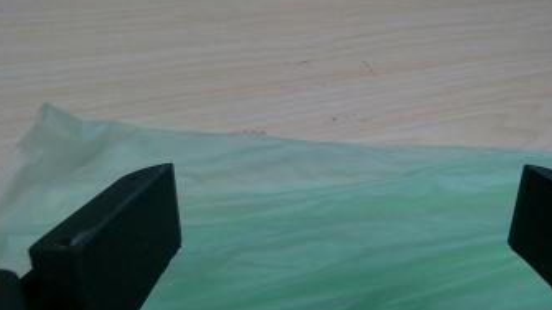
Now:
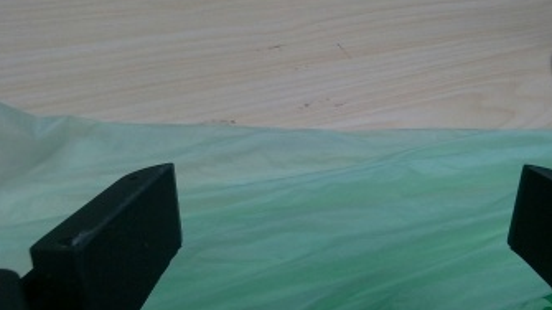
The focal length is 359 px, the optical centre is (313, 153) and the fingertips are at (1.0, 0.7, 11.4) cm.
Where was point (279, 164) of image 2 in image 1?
[308, 175]
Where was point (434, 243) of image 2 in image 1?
[461, 257]
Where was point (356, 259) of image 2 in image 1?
[386, 269]
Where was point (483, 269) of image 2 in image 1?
[509, 285]
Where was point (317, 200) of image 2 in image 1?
[346, 211]
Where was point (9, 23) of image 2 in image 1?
[56, 32]
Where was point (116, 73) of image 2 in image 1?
[154, 82]
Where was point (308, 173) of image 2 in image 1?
[337, 185]
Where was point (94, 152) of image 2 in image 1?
[133, 156]
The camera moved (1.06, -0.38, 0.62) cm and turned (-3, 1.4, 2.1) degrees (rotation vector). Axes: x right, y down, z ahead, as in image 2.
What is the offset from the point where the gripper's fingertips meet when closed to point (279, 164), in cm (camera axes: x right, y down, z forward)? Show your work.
Match in image 1: (308, 175)
Lens distortion: small
With the camera's turn undone = (308, 175) rotated by (3, -1.4, -2.1) degrees = (300, 157)
Parallax in x = 300 - 279 = 21 px
Pixels from centre = 300 - 313 = -13 px
Depth = (focal length × move right - pixels from centre × move ahead) / parallax = (359 × 1.06 - (-13) × 0.62) / 21 = (380.54 - (-8.06)) / 21 = 388.6 / 21 = 18.5 cm
Right of the camera = (x - centre x) × depth / focal length = (279 - 313) × 18.5 / 359 = -1.8 cm
Down from the camera = (y - centre y) × depth / focal length = (164 - 153) × 18.5 / 359 = 0.6 cm
From the fingertips = (right, down, depth) - fingertips = (-1.8, 0.6, 18.5) - (1.0, 0.7, 11.4) = (-2.8, -0.1, 7.1) cm
Is that point where the fingertips would close? no
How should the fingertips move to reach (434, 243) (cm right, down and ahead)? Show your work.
Match in image 1: (461, 257)
Lens distortion: small
With the camera's turn undone = (461, 257) rotated by (3, -1.4, -2.1) degrees = (452, 231)
Parallax in x = 452 - 434 = 18 px
Pixels from centre = 452 - 313 = 139 px
Depth = (focal length × move right - pixels from centre × move ahead) / parallax = (359 × 1.06 - 139 × 0.62) / 18 = (380.54 - 86.18) / 18 = 294.36 / 18 = 16.4 cm
Right of the camera = (x - centre x) × depth / focal length = (434 - 313) × 16.4 / 359 = 5.5 cm
Down from the camera = (y - centre y) × depth / focal length = (243 - 153) × 16.4 / 359 = 4.1 cm
From the fingertips = (right, down, depth) - fingertips = (5.5, 4.1, 16.4) - (1.0, 0.7, 11.4) = (4.5, 3.4, 5.0) cm
Is that point where the fingertips would close? no
